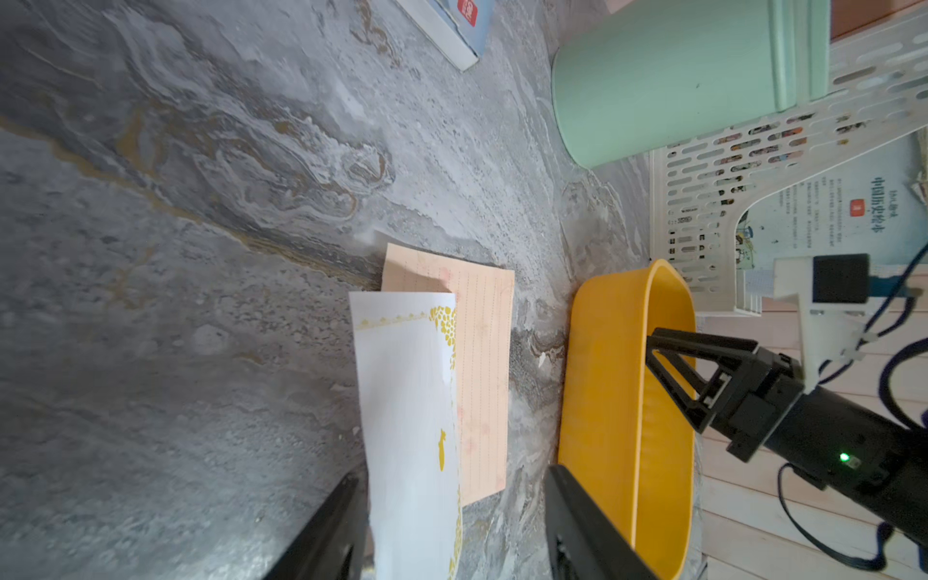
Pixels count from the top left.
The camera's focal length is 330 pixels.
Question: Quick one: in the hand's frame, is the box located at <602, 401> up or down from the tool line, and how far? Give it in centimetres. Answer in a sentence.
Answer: The up/down move of the end effector in its own frame that lines it up with the box located at <602, 401> is 8.5 centimetres down.

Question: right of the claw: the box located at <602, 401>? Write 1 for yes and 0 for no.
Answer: 1

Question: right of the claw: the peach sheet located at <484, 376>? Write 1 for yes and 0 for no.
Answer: 1

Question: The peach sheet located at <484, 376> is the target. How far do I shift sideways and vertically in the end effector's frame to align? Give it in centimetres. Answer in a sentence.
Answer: The alignment correction needed for the peach sheet located at <484, 376> in the end effector's frame is 1.8 centimetres to the right and 4.8 centimetres down.

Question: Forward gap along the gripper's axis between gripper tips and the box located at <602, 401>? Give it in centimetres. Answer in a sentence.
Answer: Along the gripper's pointing direction, the box located at <602, 401> lies ahead of the fingertips by 11.9 centimetres.

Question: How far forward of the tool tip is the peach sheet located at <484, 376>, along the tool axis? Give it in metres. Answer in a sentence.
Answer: Along where the gripper points, the separation between its tips and the peach sheet located at <484, 376> is 0.101 metres.

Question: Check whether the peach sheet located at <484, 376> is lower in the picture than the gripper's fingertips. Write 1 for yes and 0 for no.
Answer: 0.

